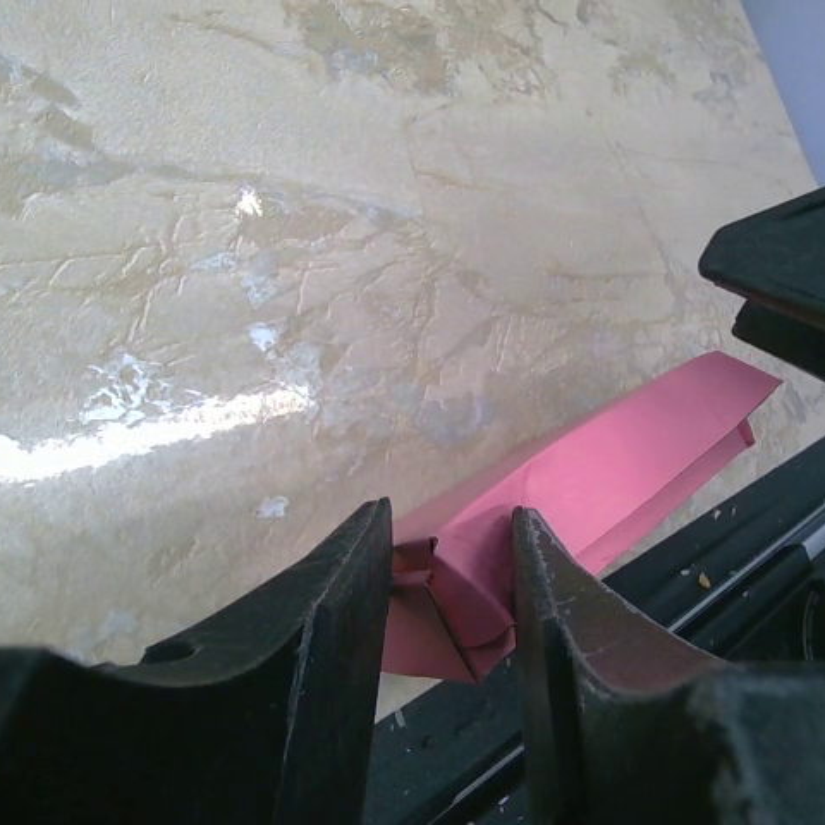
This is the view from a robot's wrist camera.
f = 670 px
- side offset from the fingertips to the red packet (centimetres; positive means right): 4
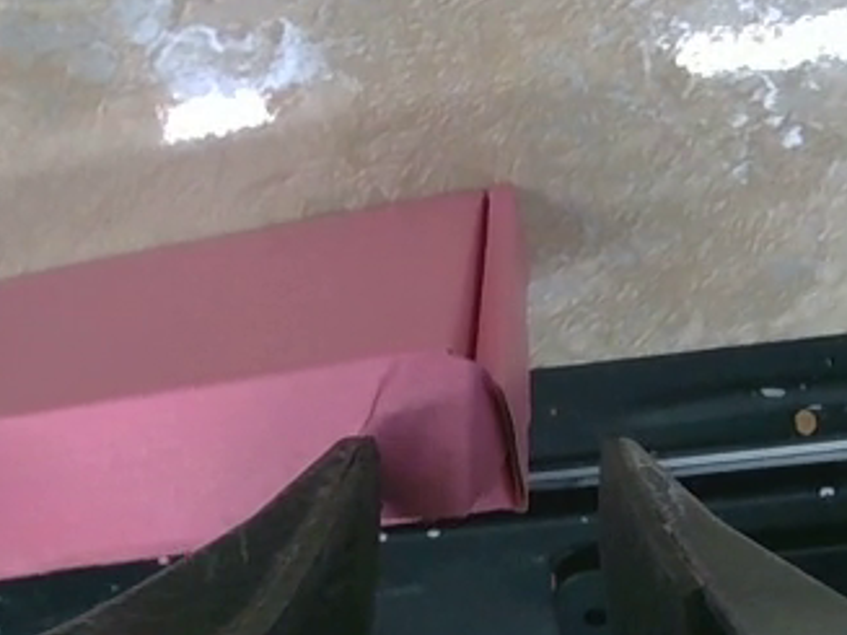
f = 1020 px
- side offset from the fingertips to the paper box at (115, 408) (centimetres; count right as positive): -6
